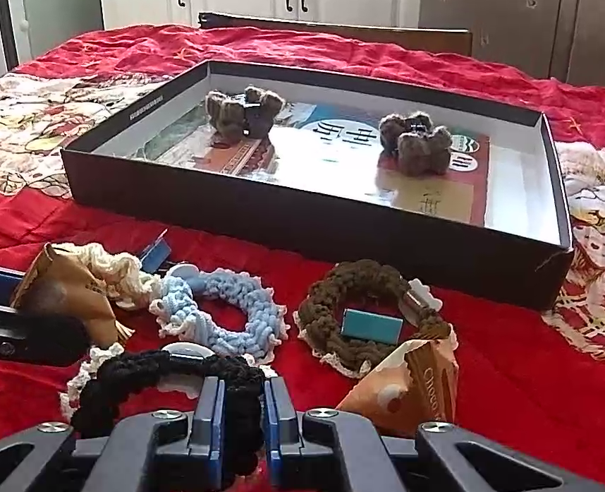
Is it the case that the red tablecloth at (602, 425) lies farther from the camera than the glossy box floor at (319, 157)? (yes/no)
no
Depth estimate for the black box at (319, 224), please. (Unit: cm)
~28.4 cm
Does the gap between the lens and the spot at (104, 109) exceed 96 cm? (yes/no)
no
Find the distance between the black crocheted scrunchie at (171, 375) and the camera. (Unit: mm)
~141 mm
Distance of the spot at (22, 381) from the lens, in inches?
~8.3 in
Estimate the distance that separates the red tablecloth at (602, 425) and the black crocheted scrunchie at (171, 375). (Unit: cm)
~19.1 cm
